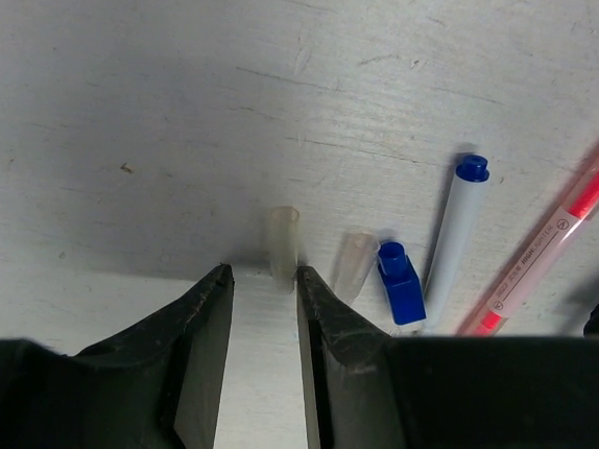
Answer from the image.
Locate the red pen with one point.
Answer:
(557, 245)
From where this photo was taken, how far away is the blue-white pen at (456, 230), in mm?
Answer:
about 136 millimetres
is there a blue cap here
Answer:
yep
